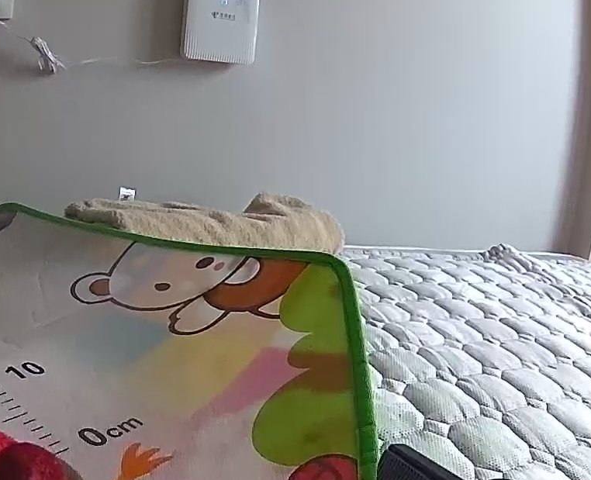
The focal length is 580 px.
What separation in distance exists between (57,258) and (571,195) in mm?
1382

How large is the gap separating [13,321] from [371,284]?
505 millimetres

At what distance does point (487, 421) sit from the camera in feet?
1.57

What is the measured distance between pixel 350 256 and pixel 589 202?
92.9 centimetres

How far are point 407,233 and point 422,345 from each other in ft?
2.17

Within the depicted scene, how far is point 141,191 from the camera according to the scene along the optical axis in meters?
0.99

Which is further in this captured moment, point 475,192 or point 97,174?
point 475,192

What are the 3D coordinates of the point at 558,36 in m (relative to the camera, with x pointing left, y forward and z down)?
(-0.712, 1.362, -0.549)

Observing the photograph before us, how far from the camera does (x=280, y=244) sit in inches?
32.93

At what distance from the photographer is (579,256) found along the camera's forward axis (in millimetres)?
1536

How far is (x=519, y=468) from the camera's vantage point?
41.1cm

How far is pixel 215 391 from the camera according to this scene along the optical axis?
0.41 meters

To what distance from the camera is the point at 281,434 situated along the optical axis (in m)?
0.35

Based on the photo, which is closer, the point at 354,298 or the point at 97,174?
the point at 354,298

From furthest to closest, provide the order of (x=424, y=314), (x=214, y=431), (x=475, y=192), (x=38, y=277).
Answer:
(x=475, y=192), (x=424, y=314), (x=38, y=277), (x=214, y=431)

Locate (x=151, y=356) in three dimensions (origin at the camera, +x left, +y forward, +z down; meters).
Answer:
(0.120, 0.468, 0.097)

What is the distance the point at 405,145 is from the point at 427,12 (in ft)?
0.99

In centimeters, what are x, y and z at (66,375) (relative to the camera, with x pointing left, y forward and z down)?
(17.6, 41.4, 10.4)

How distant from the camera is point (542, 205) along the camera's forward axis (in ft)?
4.81

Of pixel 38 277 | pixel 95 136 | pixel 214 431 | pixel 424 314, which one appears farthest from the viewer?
pixel 95 136

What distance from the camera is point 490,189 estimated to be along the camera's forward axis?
1.36 meters

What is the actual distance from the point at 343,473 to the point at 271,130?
847mm
